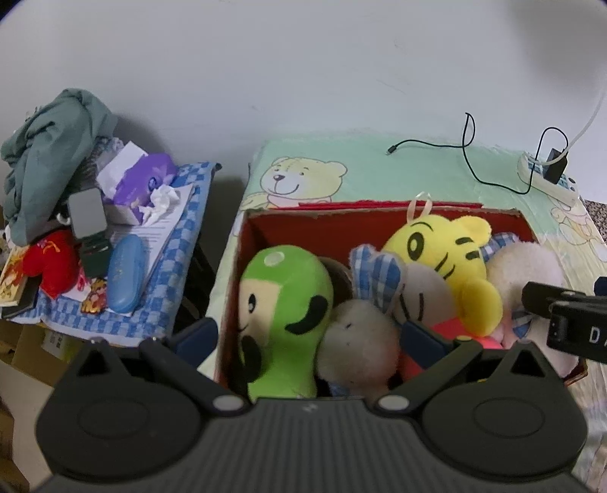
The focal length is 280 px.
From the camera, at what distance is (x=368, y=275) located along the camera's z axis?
21.5cm

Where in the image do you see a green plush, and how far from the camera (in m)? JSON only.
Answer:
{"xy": [285, 299], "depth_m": 0.185}

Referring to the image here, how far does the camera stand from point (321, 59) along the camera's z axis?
0.457 metres

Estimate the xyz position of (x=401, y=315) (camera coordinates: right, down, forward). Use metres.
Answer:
(0.068, 0.048, 0.203)

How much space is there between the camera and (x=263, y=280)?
0.194 metres

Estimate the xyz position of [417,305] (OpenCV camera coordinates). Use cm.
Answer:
(7.6, 3.9, 19.2)

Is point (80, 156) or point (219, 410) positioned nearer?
point (219, 410)

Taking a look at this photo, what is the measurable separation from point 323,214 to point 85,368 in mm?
219

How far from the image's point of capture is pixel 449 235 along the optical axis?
0.185 metres

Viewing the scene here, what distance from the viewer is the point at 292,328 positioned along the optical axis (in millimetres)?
177

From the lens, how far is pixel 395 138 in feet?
1.871

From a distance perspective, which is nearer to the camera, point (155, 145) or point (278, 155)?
point (278, 155)

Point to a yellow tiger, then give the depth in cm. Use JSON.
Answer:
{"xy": [444, 250], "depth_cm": 18.2}

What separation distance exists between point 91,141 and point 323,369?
0.535 m

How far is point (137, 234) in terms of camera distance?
439mm

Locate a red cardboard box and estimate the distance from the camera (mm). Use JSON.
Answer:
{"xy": [261, 224], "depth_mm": 262}

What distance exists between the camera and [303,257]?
205 mm

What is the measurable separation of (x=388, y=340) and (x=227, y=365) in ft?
0.384

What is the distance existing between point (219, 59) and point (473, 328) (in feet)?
1.996

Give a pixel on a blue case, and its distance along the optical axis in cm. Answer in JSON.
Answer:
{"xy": [126, 277], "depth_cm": 33.8}

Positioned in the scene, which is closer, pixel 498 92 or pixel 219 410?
pixel 219 410

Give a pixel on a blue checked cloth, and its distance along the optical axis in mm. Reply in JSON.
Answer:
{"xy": [171, 289], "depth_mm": 373}

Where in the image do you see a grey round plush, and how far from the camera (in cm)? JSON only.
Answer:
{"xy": [360, 341], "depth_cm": 19.2}
